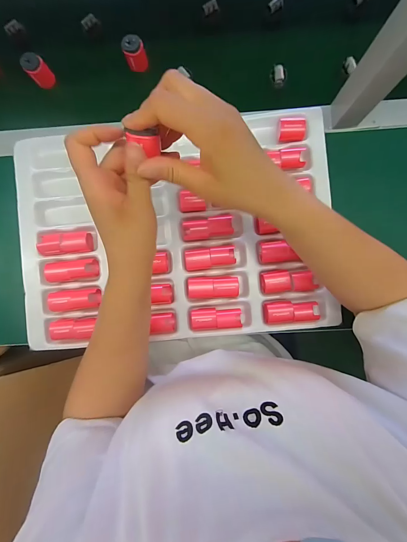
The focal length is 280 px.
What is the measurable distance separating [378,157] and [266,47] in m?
0.323

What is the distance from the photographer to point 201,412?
24.3 cm

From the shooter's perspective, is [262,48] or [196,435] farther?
[262,48]

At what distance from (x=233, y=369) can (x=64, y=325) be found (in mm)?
256

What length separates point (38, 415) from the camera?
446mm

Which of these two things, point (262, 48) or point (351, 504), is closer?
point (351, 504)

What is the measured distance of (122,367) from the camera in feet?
0.972

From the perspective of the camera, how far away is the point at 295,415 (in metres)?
0.237

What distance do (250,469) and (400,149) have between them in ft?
2.074

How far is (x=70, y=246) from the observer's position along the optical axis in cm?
41.0

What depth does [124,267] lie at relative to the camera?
0.861ft

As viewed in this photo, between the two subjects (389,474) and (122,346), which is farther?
(122,346)

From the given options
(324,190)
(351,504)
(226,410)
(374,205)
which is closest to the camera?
(351,504)

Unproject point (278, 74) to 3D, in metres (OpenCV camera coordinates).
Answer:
(0.113, -0.296, 0.419)

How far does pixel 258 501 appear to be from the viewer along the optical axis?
192 millimetres

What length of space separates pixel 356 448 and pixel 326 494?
0.042 metres

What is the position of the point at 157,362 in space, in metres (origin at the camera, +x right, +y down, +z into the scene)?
(-0.070, 0.140, 0.428)

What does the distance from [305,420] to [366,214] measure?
567 millimetres

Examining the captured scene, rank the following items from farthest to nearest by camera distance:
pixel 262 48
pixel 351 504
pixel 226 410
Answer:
pixel 262 48 > pixel 226 410 > pixel 351 504

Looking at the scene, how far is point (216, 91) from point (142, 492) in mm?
663

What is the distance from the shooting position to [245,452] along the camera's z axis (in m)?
0.218

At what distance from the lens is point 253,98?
571mm

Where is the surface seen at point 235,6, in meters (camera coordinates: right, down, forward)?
(0.058, -0.486, 0.513)
